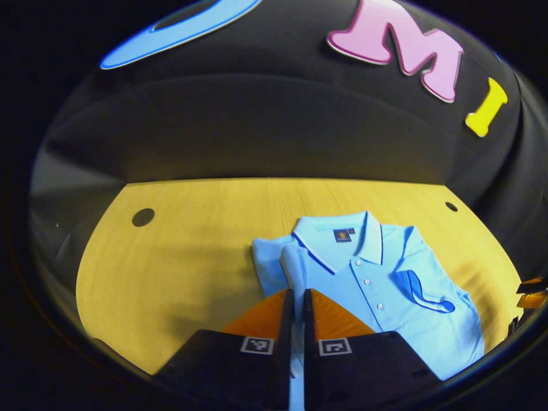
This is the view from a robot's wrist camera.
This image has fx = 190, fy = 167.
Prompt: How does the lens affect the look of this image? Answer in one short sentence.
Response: The wide-angle lens gives a curved, fisheye look with dark corners.

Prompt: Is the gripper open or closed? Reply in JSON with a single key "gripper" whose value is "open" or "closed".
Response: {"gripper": "closed"}

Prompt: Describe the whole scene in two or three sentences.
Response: A light blue polo shirt lies on a light wooden table, with part of it at the gripper's fingers. The gripper has black and orange fingers with square black-and-white markers on them. Behind the table is a dark surface with large colourful letters on it.

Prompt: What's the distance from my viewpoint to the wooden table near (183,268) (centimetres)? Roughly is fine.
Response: 23 centimeters

